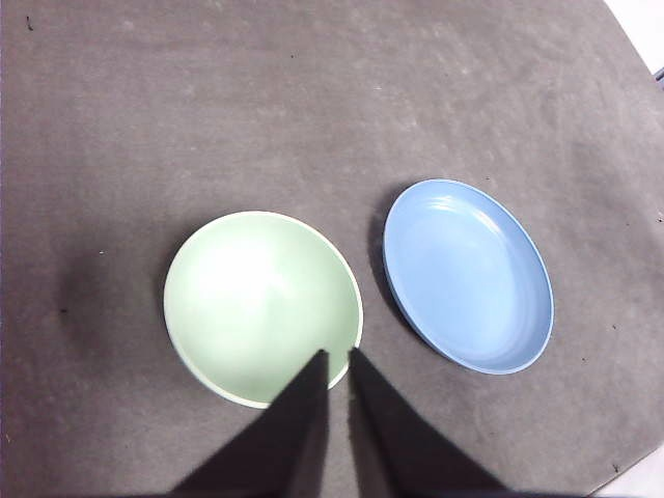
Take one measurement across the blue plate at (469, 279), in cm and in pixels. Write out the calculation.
Real size ~ 19.8 cm
Edge pixels: (409, 189), (527, 366)
Size in the image = sqrt((527 - 409)**2 + (366 - 189)**2) = 213 px
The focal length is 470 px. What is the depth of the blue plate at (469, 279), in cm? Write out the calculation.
Distance from the camera = focal length * real size / size in the image = 470 * 19.8 / 213 = 43.7 cm
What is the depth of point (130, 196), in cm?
36.2
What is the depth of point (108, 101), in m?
0.388
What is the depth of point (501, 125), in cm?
63.3
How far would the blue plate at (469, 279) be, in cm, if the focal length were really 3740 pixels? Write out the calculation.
Distance from the camera = focal length * real size / size in the image = 3740 * 19.8 / 213 = 347.7 cm
